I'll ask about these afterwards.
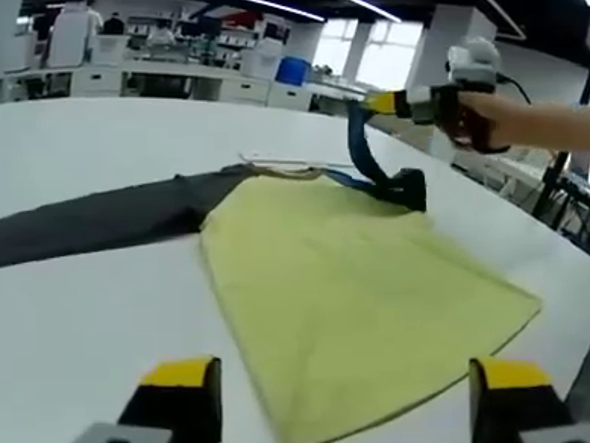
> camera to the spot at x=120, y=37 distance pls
179.9 cm.
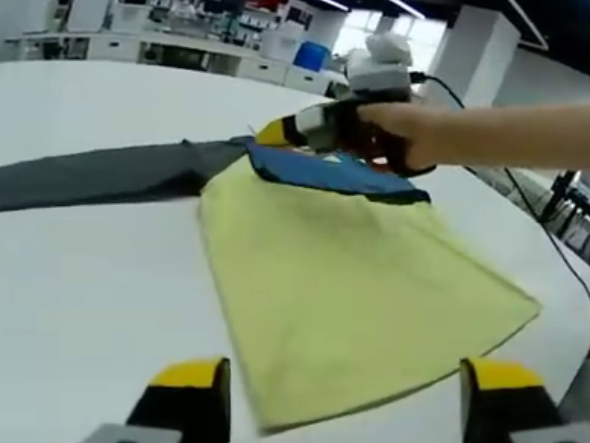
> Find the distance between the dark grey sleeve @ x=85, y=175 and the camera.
29.0 cm.
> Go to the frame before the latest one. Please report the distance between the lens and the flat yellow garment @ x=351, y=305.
27.7 cm.
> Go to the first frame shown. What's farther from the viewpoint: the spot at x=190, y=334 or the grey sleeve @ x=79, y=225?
The grey sleeve @ x=79, y=225.
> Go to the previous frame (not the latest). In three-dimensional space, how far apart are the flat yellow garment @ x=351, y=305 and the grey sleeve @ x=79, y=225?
29.1 cm.
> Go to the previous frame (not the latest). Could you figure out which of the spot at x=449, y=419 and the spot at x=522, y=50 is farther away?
The spot at x=522, y=50.
